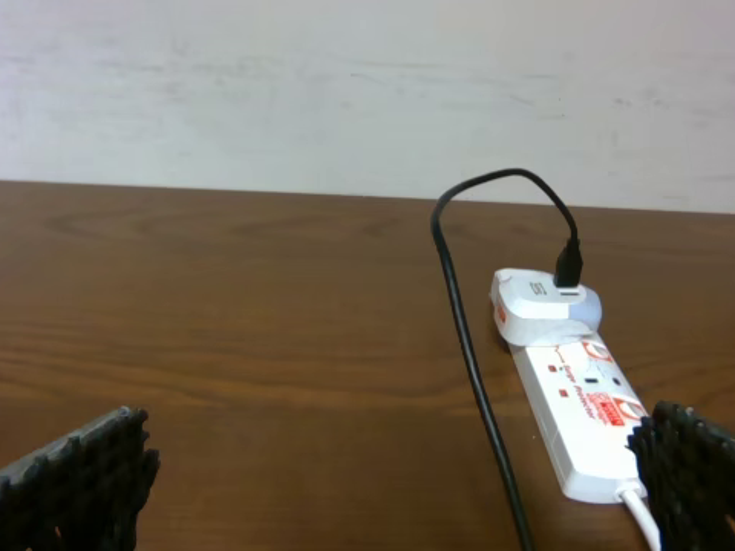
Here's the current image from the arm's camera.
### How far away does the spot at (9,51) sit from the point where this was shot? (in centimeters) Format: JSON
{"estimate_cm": 53.6}

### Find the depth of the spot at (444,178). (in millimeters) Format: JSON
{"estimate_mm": 613}

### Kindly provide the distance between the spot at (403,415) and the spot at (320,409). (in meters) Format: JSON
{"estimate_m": 0.053}

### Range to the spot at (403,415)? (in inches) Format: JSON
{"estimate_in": 12.4}

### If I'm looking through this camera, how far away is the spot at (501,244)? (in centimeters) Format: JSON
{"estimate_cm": 51.4}

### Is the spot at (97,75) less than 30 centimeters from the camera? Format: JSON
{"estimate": false}

